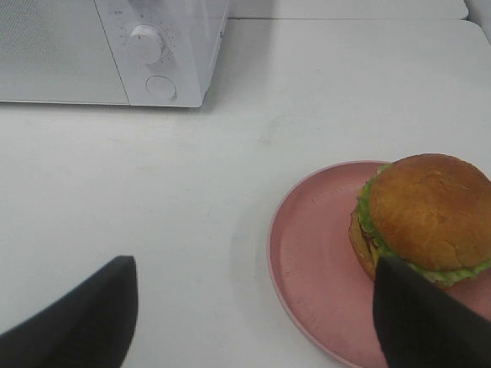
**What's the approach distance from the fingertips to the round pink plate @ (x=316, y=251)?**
Still 24.4 centimetres.

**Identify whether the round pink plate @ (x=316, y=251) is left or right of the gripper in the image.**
Going by the photo, right.

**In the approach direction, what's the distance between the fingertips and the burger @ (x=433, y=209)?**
The burger @ (x=433, y=209): 18.0 centimetres.

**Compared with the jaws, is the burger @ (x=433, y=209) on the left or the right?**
Looks like right.

